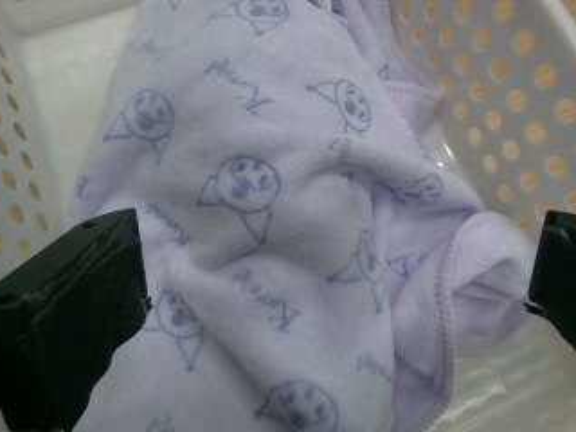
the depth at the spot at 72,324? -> I'd estimate 6.5 cm.
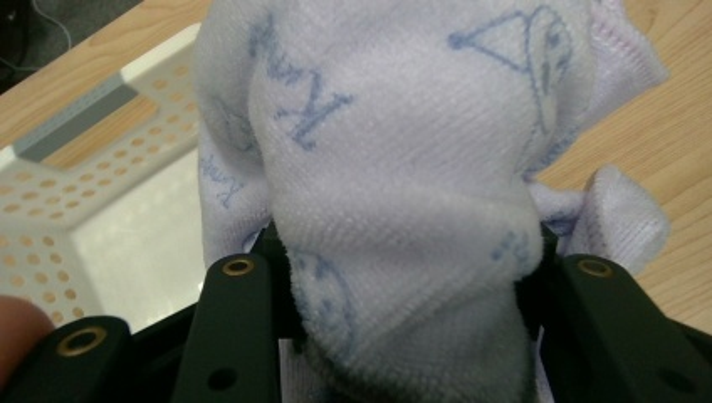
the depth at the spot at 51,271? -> I'd estimate 25.9 cm.
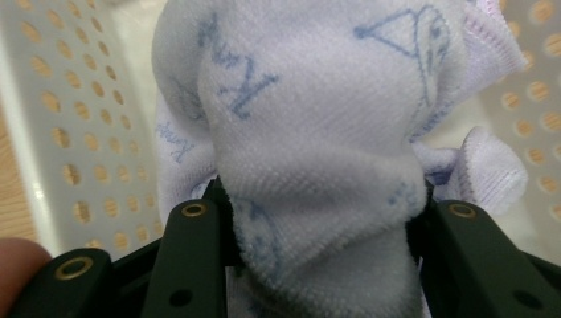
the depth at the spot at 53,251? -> I'd estimate 9.3 cm.
